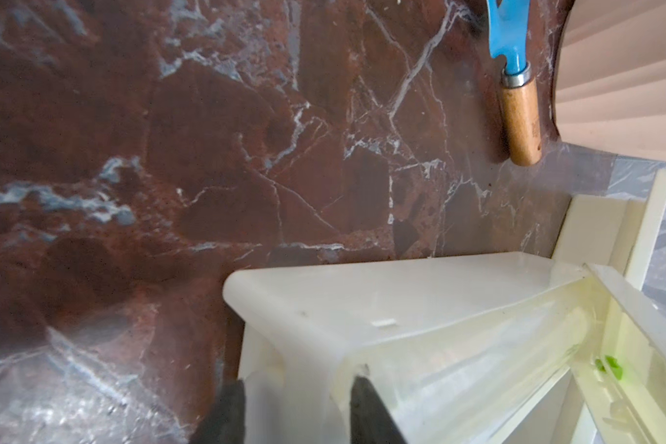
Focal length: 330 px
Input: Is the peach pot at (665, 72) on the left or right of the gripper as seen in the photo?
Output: Right.
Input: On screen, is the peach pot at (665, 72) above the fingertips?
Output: Yes.
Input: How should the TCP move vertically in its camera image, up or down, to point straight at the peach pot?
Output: Up.
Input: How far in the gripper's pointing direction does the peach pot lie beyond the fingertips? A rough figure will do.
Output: Around 21 centimetres.
